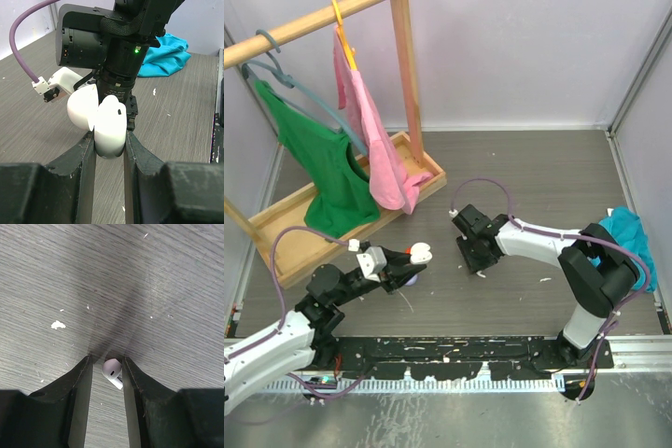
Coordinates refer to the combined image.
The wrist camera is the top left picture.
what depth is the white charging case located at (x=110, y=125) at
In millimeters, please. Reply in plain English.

Looking through the camera, the white charging case located at (x=110, y=125) is about 110 mm away.

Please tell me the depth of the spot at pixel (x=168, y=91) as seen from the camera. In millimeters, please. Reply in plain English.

In camera coordinates, the spot at pixel (x=168, y=91) has a depth of 490 mm.

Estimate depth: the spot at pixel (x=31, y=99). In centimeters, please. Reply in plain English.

The spot at pixel (x=31, y=99) is at a depth of 48 cm.

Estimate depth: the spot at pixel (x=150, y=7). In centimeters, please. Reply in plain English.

The z-distance from the camera to the spot at pixel (x=150, y=7) is 19 cm.

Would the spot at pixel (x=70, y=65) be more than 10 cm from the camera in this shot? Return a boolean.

True

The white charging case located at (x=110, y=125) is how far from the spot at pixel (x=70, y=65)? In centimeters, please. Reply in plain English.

The actual distance between the spot at pixel (x=70, y=65) and the white charging case located at (x=110, y=125) is close to 14 cm.

